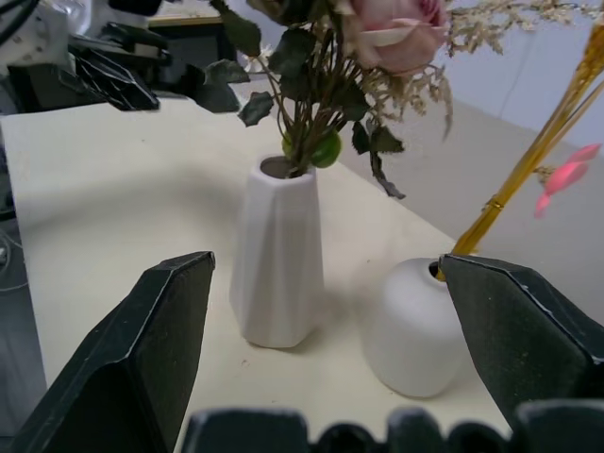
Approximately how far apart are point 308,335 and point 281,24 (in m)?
0.233

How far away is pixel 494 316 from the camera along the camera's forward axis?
0.255ft

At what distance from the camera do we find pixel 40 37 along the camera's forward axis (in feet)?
0.933

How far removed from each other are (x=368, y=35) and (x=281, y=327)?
19.9cm

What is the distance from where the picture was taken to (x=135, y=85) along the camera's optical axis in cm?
25.9

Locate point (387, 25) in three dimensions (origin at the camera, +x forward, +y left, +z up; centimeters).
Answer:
(16.0, -3.9, 8.6)

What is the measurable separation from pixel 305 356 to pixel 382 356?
2.59 inches

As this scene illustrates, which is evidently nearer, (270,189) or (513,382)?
(513,382)

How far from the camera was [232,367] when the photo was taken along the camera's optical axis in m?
0.287

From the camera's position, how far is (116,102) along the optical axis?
28.2 cm

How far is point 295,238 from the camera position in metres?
0.239

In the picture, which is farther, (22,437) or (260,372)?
(260,372)

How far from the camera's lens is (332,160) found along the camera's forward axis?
0.755 feet

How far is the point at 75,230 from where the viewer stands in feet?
1.307

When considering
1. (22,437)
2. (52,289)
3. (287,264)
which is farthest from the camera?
(52,289)

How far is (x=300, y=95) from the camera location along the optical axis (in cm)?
20.3

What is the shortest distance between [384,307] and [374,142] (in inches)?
4.56

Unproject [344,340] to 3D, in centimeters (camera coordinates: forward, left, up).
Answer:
(31.3, -4.0, -9.6)

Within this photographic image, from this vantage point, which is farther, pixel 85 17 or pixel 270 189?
pixel 85 17

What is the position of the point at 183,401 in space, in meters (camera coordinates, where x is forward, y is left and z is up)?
(0.072, 0.022, -0.034)

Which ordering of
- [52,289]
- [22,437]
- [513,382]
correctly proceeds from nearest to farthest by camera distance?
[22,437]
[513,382]
[52,289]

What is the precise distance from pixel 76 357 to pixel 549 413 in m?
0.069

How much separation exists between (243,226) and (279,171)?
4.4cm
